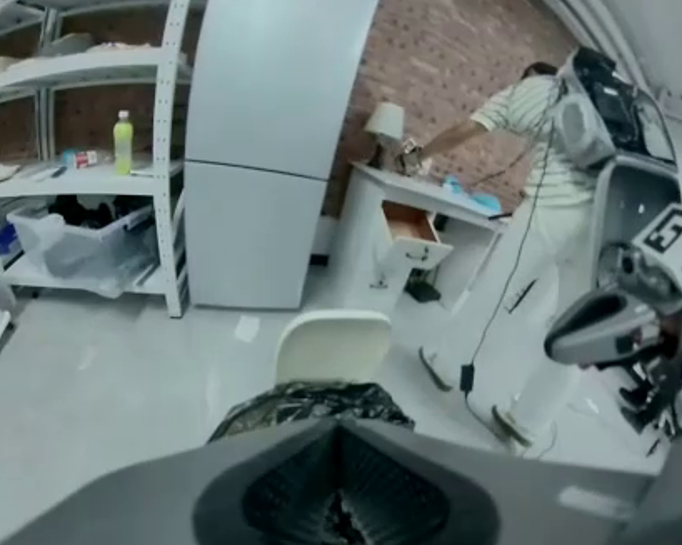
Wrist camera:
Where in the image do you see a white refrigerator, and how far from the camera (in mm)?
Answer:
(272, 115), 775 mm
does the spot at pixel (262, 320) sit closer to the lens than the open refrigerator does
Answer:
I can't tell, because I don't see any open refrigerator.
